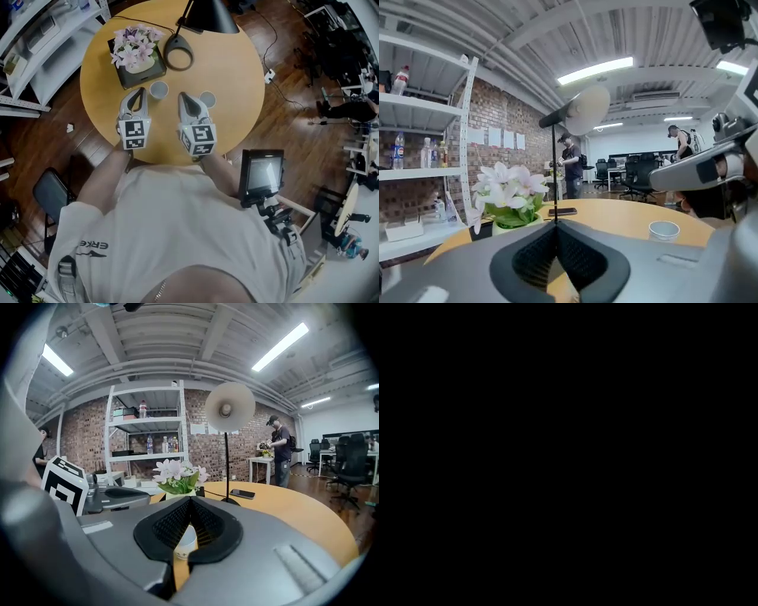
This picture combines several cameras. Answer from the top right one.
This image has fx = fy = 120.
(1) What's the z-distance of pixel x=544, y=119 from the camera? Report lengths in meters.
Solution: The depth is 0.462 m.
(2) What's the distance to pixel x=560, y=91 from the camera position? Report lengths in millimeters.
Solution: I'd say 2703 mm.
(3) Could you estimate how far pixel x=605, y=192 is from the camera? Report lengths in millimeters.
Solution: Its depth is about 3551 mm.
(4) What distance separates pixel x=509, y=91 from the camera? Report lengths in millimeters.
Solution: Estimated at 1826 mm.
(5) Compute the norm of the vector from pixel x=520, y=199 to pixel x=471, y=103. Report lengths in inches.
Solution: 66.8 in
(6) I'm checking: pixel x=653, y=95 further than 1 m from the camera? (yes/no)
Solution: yes
